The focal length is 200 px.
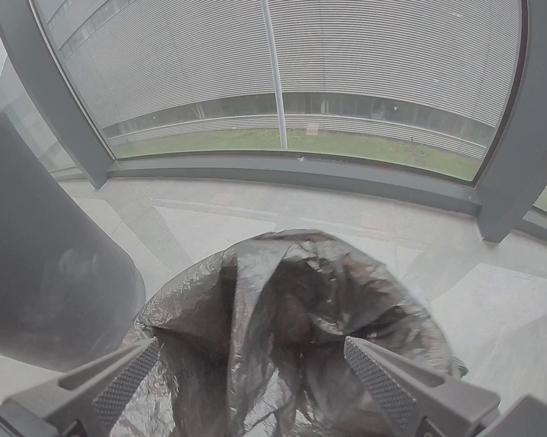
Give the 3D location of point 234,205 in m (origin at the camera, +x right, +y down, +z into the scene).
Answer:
(-0.104, -0.035, 0.539)

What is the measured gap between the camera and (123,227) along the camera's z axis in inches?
21.24

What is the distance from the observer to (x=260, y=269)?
132 millimetres

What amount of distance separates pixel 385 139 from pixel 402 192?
0.139 metres

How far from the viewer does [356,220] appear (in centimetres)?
46.3

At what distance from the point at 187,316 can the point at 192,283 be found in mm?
25

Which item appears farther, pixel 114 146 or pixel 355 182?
pixel 114 146

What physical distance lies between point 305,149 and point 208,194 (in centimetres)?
31.2

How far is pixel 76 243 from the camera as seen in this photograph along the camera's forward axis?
21.8 centimetres

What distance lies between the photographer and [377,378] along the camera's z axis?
6.1 cm

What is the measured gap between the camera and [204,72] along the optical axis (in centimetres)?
45.7

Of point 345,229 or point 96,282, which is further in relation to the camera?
point 345,229

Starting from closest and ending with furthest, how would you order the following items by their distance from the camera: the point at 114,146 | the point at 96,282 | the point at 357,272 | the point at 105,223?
the point at 357,272
the point at 96,282
the point at 105,223
the point at 114,146

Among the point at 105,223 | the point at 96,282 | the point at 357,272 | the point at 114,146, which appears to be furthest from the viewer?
the point at 114,146

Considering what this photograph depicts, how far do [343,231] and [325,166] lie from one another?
19.1cm

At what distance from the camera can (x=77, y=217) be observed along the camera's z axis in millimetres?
243

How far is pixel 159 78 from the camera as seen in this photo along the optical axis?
483 millimetres

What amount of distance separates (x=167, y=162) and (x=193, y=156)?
10.8 centimetres

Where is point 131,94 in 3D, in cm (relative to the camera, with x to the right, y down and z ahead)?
(-46.9, -44.6, 53.1)

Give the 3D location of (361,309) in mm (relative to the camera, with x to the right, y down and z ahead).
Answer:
(64, 62, 129)

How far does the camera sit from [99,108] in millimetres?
586

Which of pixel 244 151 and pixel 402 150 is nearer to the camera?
pixel 402 150

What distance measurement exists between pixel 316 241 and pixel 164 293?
0.120m
